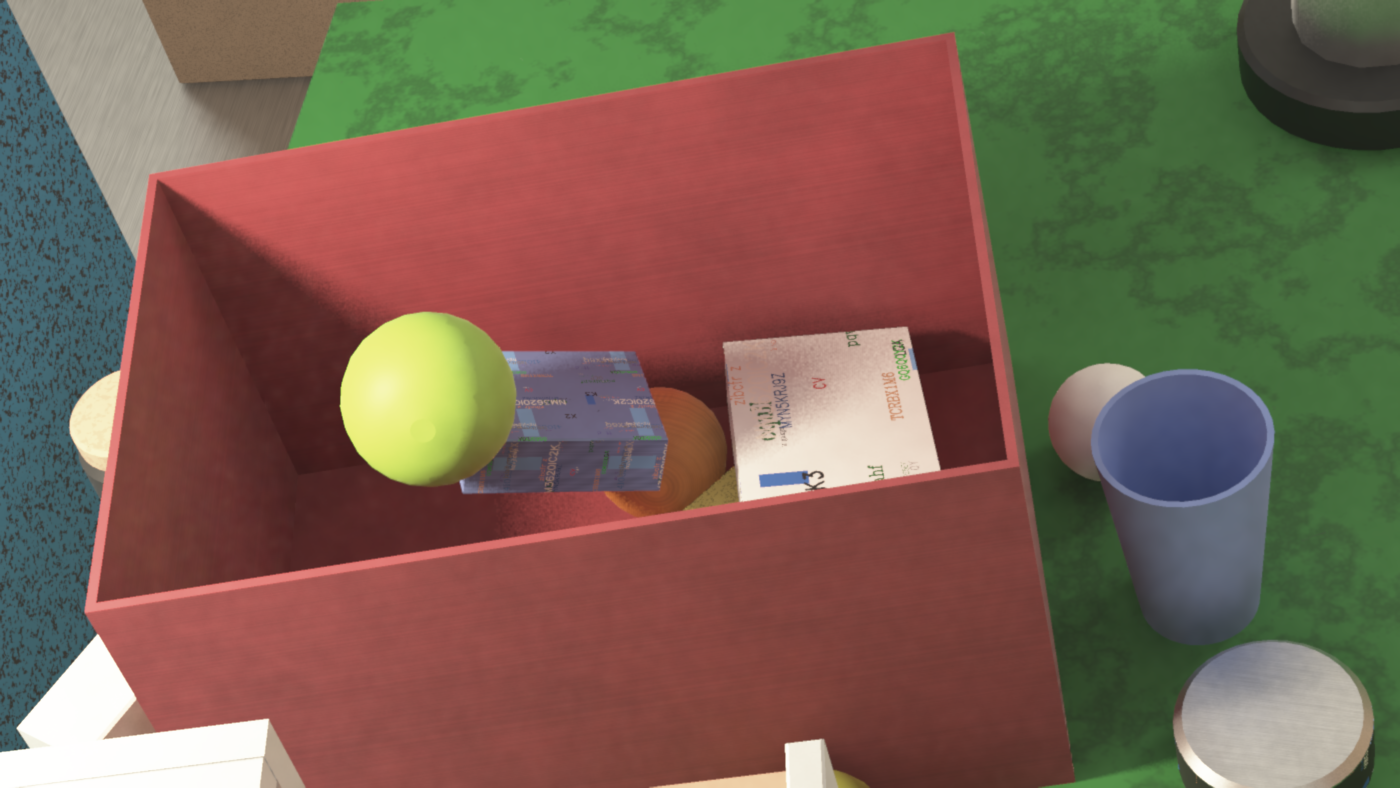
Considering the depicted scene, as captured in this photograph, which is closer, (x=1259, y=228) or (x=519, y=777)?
(x=519, y=777)

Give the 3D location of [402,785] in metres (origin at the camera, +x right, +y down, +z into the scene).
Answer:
(-0.131, 0.172, 1.213)

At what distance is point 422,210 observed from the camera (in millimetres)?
1309

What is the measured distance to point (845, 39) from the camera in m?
1.594

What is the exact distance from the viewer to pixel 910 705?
1.182 m

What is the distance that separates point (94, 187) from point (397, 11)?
1.015 feet

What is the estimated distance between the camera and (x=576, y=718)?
3.873 ft

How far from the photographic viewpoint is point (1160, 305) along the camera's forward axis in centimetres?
140.8

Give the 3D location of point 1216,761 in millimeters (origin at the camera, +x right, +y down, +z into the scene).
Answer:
(221, 157, 1180)

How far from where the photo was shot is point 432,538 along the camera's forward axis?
1398 mm

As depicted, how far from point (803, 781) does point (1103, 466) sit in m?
0.397

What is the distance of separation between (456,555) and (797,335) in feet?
1.091

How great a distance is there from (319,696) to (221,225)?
0.264 meters

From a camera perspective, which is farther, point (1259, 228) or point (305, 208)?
point (1259, 228)

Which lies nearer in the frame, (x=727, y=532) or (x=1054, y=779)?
(x=727, y=532)

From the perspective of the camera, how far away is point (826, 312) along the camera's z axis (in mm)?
1370

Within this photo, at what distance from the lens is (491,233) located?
4.337 ft
